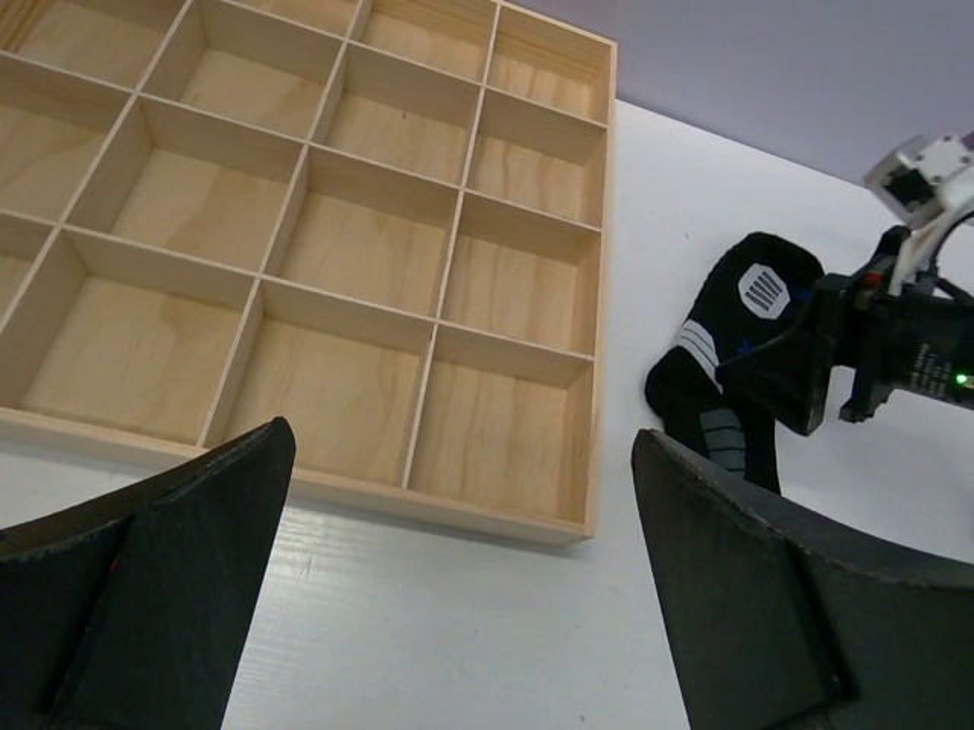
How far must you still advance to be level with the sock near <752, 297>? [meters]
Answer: Approximately 0.283 metres.
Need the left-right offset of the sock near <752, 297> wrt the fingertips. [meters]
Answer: Just about 0.226 metres right.
